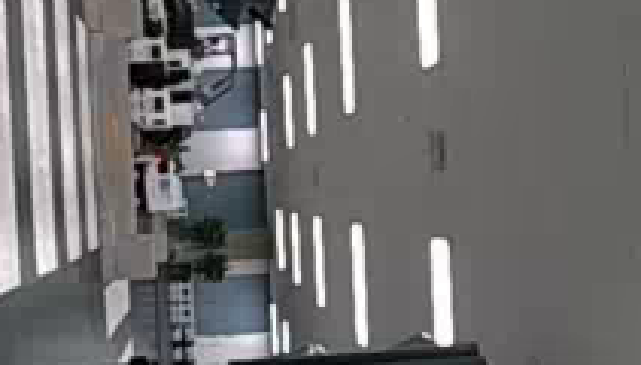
<question>depth of the spot at pixel <375, 132></question>
<answer>6.24 meters.</answer>
<question>Along the viewing direction, how far away is the spot at pixel <104, 120>?</question>
<answer>7.16 meters.</answer>
<question>Which is closer to the camera if you compare the spot at pixel <265, 339> and the spot at pixel <28, 16>?</question>
<answer>The spot at pixel <28, 16>.</answer>
